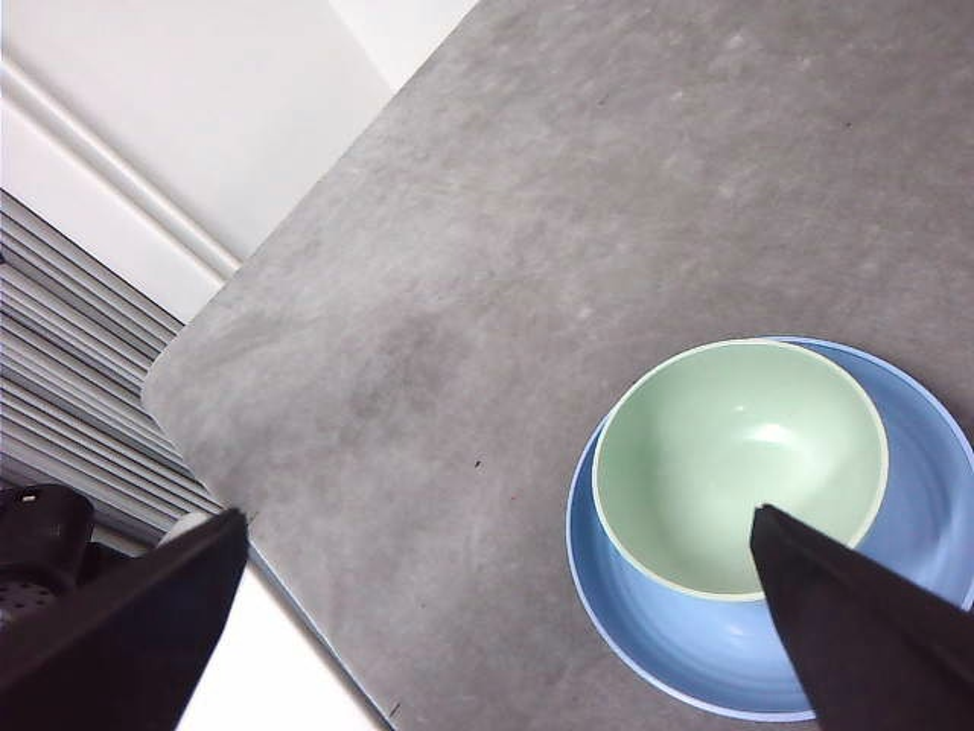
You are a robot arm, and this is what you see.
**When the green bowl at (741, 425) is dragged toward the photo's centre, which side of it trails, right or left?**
Right

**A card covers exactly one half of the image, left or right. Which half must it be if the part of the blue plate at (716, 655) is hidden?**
Right

